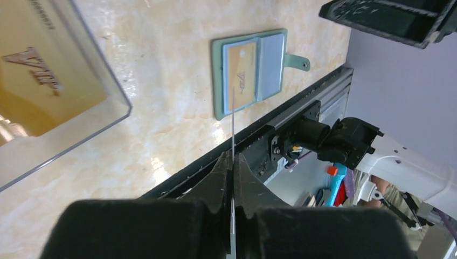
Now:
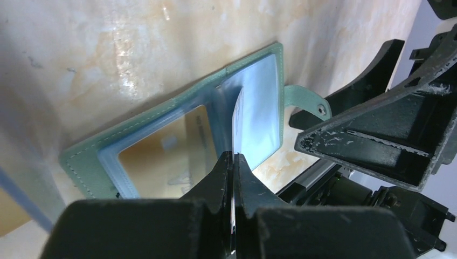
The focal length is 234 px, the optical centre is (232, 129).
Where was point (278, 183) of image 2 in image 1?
[247, 119]
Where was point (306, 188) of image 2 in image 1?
[275, 127]
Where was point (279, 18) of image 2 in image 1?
out of view
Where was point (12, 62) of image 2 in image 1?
[81, 35]
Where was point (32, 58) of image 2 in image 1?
[88, 32]
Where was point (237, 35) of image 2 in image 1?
[192, 11]
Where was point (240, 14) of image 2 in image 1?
out of view
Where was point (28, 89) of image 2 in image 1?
[88, 48]
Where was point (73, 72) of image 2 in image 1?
[105, 38]
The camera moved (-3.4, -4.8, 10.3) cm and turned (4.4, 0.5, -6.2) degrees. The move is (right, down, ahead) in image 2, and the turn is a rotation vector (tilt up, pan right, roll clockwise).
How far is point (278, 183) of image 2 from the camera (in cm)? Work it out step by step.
Same point in image 1: (247, 119)
Lens distortion: small
Without the rotation = (247, 119) rotated by (-4.4, -0.5, 6.2) degrees = (245, 139)
Disparity in y = 139 - 183 = -44 px
Pixels from centre = 139 - 129 = 10 px
Depth = (focal length × move down - pixels from centre × move ahead) / disparity = (234 × (-4.8) - 10 × 10.3) / (-44) = (-1123.2 - 103) / (-44) = -1226.2 / (-44) = 27.9 cm
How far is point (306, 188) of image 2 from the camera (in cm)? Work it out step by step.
Same point in image 1: (275, 127)
Lens distortion: small
Without the rotation = (275, 127) rotated by (-4.4, -0.5, 6.2) degrees = (272, 150)
Disparity in y = 150 - 188 = -38 px
Pixels from centre = 150 - 129 = 21 px
Depth = (focal length × move down - pixels from centre × move ahead) / disparity = (234 × (-4.8) - 21 × 10.3) / (-38) = (-1123.2 - 216.3) / (-38) = -1339.5 / (-38) = 35.2 cm
